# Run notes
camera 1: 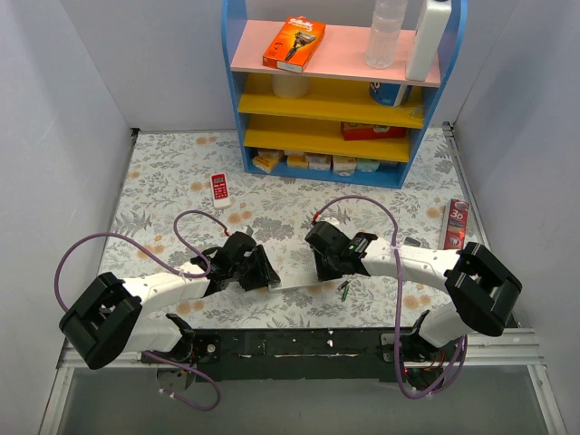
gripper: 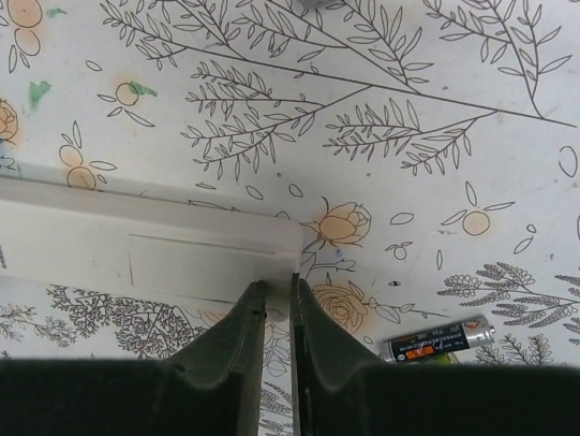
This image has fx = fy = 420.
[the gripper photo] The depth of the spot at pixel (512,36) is 13 cm.
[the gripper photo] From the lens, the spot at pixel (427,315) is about 17 cm away.
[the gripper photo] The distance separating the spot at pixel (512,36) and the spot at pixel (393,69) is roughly 3 cm.
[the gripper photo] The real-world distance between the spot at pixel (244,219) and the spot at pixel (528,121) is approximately 10 cm.
